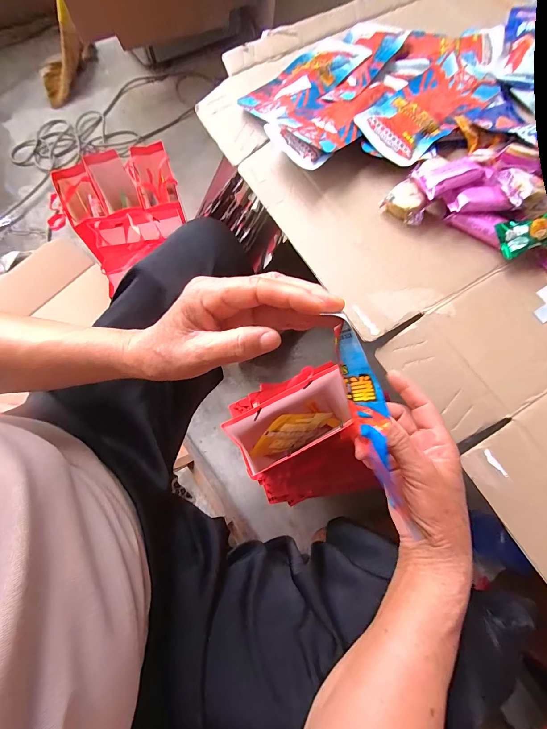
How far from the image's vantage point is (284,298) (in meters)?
0.20

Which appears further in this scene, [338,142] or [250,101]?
[250,101]

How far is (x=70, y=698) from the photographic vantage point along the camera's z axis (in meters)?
0.17

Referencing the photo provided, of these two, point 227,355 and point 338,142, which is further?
point 338,142

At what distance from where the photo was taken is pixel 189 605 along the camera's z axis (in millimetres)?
309

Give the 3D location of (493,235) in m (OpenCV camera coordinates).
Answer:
(0.264, -0.154, 0.373)

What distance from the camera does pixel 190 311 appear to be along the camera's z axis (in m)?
0.21

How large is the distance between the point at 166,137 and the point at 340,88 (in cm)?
86.2

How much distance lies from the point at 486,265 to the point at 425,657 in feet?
1.28

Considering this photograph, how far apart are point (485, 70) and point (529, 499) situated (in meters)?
0.59

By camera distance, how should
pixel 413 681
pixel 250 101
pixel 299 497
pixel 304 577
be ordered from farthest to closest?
pixel 299 497
pixel 250 101
pixel 304 577
pixel 413 681

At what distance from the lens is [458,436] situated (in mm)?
343

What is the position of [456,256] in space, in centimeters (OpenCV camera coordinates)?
(22.5, -13.3, 38.4)

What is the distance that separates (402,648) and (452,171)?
469mm

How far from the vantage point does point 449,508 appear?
0.792ft

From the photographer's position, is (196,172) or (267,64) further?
(196,172)

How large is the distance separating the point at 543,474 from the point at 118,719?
1.324 ft

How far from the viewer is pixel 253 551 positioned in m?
0.39

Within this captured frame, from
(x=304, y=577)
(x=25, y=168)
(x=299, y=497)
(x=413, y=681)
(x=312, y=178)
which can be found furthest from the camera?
(x=25, y=168)

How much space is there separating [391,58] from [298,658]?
2.502ft

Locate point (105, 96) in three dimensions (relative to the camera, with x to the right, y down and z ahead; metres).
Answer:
(-0.618, -0.982, 1.143)

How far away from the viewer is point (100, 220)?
669 mm

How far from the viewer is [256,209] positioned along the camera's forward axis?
59.9cm
